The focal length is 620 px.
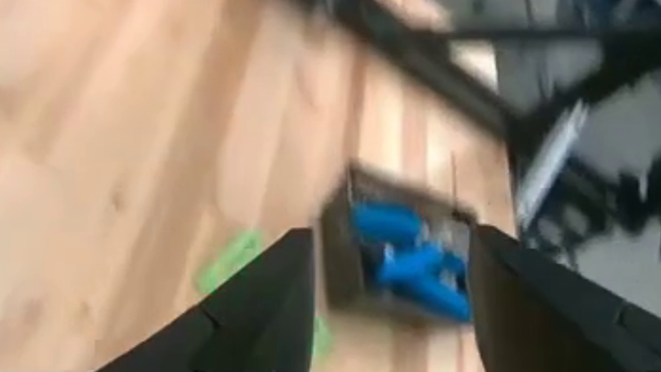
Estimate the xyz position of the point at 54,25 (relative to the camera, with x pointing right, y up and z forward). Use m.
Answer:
(-0.196, 0.114, 0.430)

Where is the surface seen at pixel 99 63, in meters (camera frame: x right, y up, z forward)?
(-0.166, 0.089, 0.441)

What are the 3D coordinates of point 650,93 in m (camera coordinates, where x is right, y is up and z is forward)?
(2.131, 0.614, 4.004)

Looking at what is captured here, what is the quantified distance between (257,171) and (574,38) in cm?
37.9

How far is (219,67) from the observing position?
20.40 inches

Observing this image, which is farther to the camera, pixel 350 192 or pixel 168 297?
pixel 350 192

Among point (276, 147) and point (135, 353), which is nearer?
point (135, 353)

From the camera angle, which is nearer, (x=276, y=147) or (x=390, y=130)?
(x=276, y=147)

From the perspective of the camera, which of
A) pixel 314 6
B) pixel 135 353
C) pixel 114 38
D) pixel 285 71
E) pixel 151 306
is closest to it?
pixel 135 353

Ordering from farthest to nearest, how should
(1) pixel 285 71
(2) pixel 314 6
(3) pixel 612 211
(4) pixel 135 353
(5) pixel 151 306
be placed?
(3) pixel 612 211 > (2) pixel 314 6 > (1) pixel 285 71 > (5) pixel 151 306 > (4) pixel 135 353

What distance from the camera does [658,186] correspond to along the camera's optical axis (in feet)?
2.772

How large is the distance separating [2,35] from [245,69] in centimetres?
19.7

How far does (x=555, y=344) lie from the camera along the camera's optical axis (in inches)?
2.91

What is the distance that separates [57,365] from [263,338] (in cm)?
31.3

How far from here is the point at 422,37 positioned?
0.671m

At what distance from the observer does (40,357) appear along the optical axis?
0.333 metres

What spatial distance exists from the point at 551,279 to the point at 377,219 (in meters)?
0.402

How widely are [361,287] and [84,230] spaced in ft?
0.607

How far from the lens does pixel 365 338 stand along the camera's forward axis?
0.483m

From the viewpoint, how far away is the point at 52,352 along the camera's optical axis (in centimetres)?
33.7

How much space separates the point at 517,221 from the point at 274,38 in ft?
1.153

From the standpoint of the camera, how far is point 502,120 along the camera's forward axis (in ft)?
2.527

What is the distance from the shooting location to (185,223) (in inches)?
16.78
